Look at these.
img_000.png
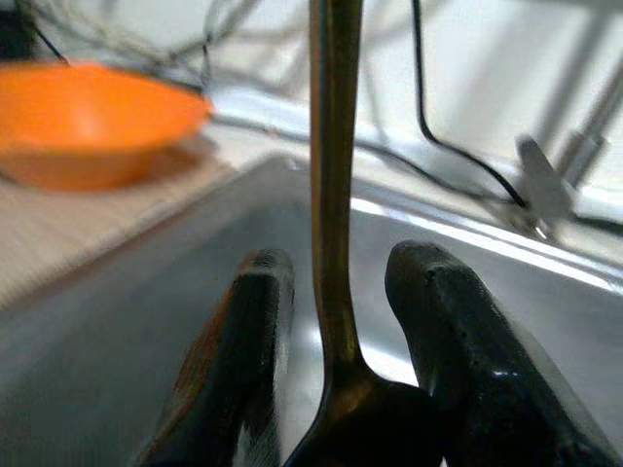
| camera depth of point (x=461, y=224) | 351 mm |
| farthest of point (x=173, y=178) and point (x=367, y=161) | point (x=367, y=161) |
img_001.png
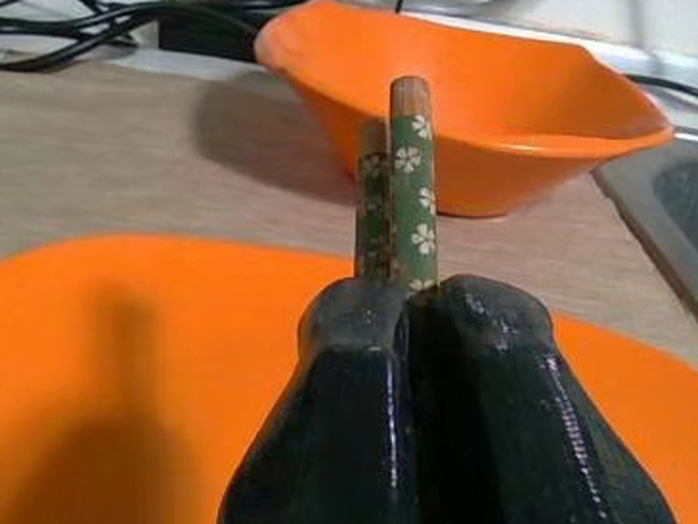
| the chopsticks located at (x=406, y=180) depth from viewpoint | 116 mm |
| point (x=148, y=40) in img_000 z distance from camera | 494 mm |
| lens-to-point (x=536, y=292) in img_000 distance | 333 mm |
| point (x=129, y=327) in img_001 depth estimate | 224 mm |
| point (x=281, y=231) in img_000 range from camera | 352 mm |
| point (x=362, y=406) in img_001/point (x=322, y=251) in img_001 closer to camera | point (x=362, y=406) in img_001 |
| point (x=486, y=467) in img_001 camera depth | 66 mm |
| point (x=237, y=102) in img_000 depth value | 474 mm |
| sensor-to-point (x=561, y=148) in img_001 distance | 289 mm |
